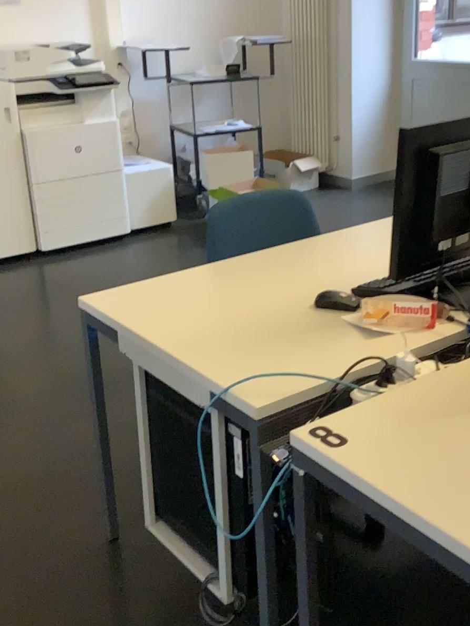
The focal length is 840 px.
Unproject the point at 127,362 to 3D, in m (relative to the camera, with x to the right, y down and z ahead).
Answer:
(-0.25, 0.12, 2.01)

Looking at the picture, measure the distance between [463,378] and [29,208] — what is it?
3702 millimetres

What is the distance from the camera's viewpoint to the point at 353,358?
1772mm

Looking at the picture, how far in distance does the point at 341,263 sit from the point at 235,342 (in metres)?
0.58

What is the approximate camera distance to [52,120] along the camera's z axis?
4849 millimetres

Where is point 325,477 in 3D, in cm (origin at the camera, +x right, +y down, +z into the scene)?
(15, 28, 143)

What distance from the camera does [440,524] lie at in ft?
4.05

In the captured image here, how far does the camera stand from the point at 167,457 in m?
2.06

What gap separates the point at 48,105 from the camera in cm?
483

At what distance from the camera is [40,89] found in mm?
4817

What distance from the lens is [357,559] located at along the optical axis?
228cm

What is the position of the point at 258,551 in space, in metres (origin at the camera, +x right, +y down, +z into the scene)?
(0.05, 0.53, 1.90)

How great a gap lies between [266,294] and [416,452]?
2.64 feet

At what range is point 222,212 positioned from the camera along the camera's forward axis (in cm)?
261

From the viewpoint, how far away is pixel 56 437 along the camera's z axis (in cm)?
298
